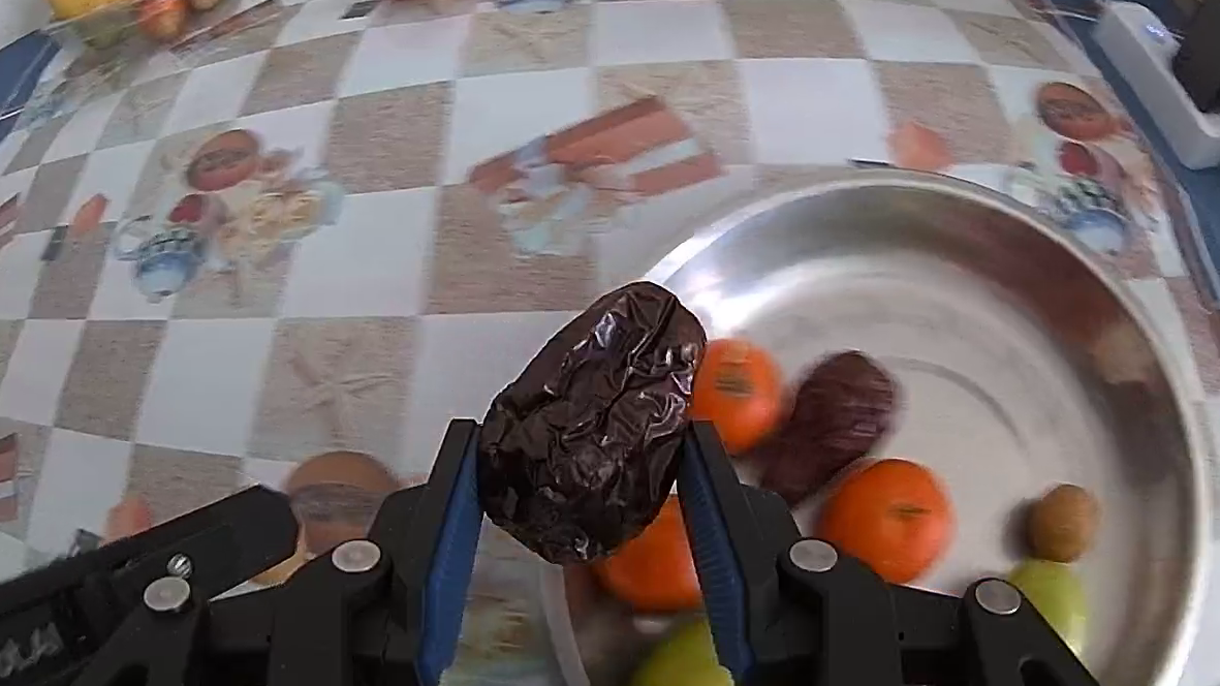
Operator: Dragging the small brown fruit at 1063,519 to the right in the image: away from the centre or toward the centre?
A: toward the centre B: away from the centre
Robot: B
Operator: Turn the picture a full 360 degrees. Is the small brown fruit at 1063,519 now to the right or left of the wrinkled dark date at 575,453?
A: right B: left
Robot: A
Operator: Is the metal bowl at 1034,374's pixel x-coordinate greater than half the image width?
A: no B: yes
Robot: B
